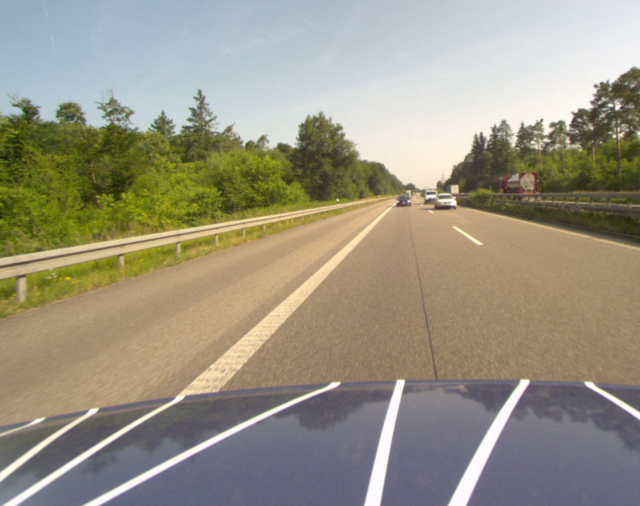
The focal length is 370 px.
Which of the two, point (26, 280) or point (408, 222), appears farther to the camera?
point (408, 222)

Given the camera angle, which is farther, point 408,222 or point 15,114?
point 15,114

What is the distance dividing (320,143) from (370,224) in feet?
161

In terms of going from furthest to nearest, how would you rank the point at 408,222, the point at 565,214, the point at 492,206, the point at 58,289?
the point at 492,206
the point at 408,222
the point at 565,214
the point at 58,289

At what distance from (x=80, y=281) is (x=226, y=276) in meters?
2.49

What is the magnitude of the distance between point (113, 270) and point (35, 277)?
5.95 feet

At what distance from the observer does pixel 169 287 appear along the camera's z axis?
8.12 m

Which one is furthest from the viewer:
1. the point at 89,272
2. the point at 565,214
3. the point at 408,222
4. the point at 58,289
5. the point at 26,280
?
the point at 408,222

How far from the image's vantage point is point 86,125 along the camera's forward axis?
54831 mm

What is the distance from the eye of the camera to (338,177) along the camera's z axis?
64938 mm

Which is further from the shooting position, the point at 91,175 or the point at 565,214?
the point at 91,175

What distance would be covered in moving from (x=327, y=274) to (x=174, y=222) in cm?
1402

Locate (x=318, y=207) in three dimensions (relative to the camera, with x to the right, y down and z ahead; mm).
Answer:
(92, -3635, 29325)

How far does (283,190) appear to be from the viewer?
2949cm

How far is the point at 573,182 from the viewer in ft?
198

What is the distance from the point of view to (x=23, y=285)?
7.26 m

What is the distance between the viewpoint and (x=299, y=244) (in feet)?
43.9

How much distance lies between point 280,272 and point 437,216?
663 inches

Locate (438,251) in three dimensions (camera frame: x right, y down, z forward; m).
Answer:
(3.33, -0.01, 9.87)

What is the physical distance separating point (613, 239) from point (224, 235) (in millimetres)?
12546

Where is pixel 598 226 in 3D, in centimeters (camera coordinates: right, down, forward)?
(972, -80, 1109)

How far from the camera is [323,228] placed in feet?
62.8

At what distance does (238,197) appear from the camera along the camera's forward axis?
120 ft
